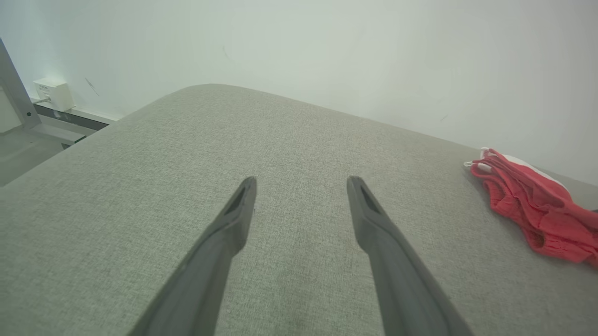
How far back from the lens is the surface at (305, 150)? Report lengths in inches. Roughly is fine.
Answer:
Approx. 11 inches
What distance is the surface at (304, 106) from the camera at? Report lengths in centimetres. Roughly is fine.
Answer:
Approx. 42 centimetres
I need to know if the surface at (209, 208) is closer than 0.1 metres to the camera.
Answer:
No
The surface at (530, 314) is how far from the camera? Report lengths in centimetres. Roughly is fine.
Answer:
Approx. 18 centimetres
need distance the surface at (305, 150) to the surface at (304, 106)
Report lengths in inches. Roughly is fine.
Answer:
Approx. 7 inches
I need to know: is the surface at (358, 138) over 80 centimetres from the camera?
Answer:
No
